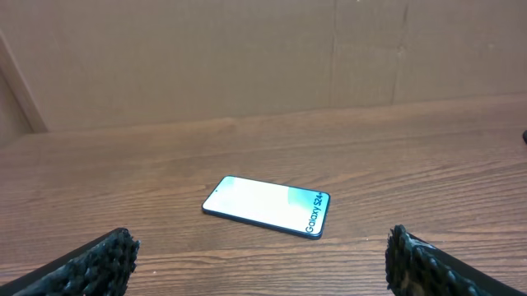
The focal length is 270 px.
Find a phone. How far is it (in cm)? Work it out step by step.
Location: (286, 209)
Edge pixels: (212, 191), (324, 217)
Size in the image = sqrt((324 - 212)^2 + (217 - 191)^2) = 115 px
Real size: about 15.5 cm
Depth = focal length * real size / size in the image = 270 * 15.5 / 115 = 36.4 cm
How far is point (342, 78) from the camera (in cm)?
59.3
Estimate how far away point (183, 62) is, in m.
0.564
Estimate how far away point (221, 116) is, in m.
0.625
